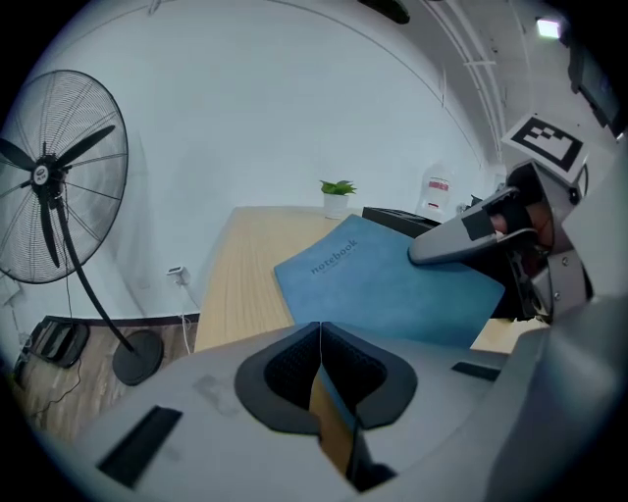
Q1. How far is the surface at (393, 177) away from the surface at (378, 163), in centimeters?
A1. Approximately 22.2 centimeters

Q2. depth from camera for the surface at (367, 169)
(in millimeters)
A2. Approximately 906 millimeters

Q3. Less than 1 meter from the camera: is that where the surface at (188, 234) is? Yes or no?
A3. Yes

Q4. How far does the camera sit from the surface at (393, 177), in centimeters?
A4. Approximately 104.1 centimeters

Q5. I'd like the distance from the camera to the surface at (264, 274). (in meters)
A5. Approximately 0.210 meters

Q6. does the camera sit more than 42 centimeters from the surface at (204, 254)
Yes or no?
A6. Yes

